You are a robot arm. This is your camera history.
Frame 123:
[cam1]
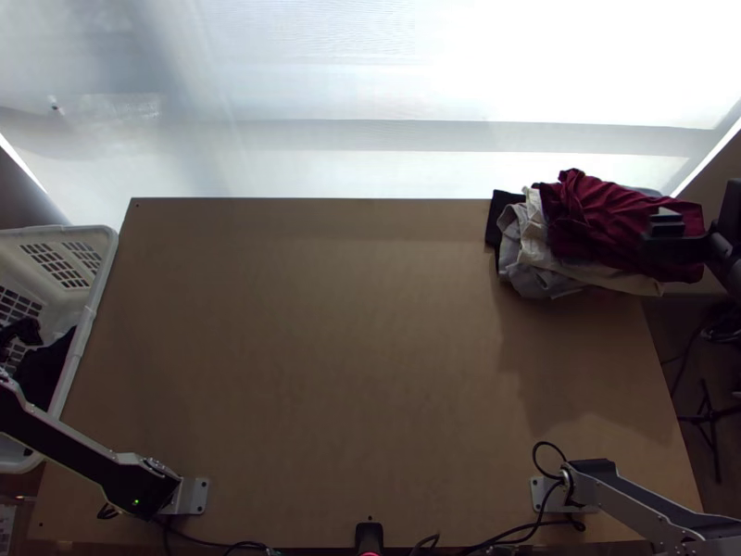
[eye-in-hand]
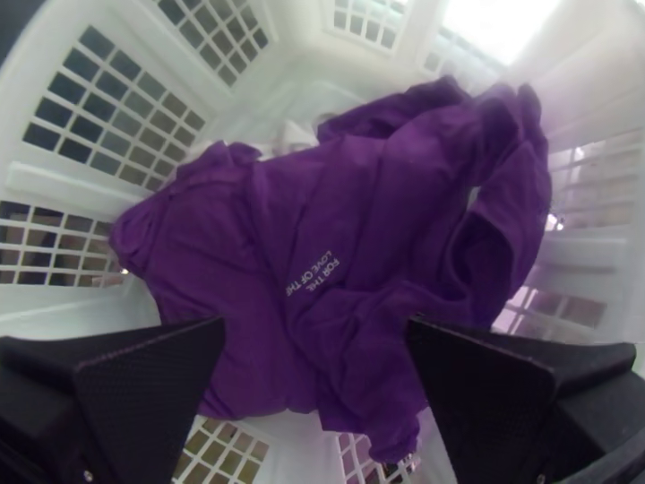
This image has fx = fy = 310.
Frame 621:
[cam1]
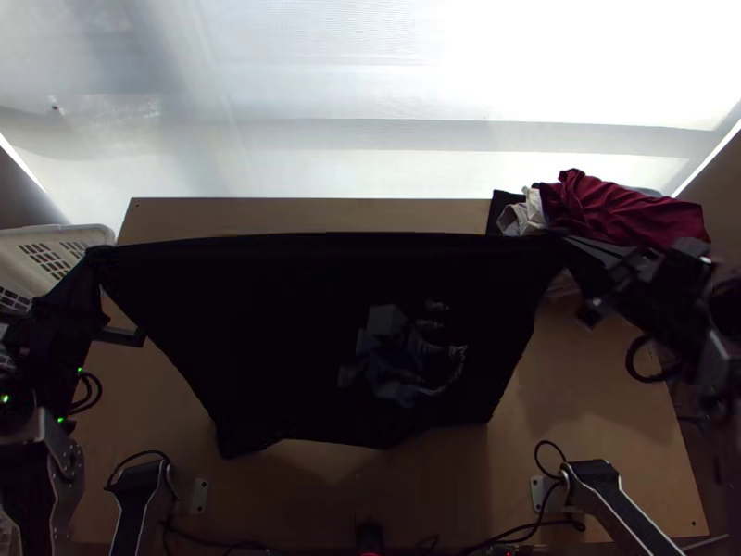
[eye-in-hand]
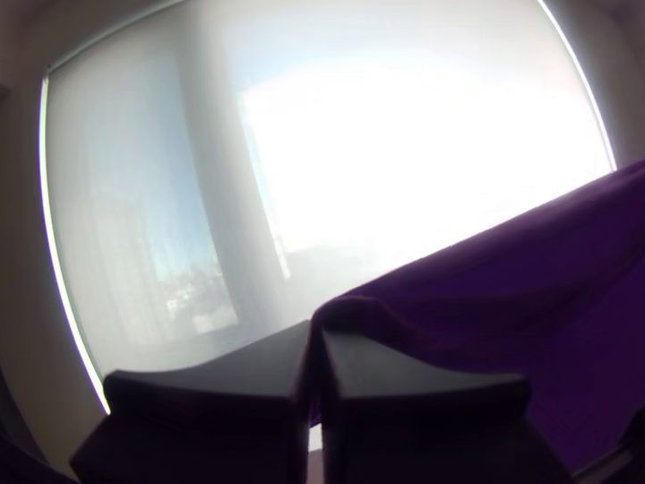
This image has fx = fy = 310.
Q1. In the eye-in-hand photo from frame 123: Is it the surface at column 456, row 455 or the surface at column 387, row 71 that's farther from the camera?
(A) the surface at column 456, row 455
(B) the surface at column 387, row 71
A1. (B) the surface at column 387, row 71

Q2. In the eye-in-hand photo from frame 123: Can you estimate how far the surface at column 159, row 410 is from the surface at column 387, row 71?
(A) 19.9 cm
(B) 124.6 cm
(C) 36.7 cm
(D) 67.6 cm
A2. (C) 36.7 cm

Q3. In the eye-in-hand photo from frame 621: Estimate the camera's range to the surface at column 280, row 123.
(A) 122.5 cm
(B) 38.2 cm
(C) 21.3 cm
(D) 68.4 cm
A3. (D) 68.4 cm

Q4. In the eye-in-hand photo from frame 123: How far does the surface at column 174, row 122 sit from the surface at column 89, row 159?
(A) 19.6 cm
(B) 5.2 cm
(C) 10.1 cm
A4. (C) 10.1 cm

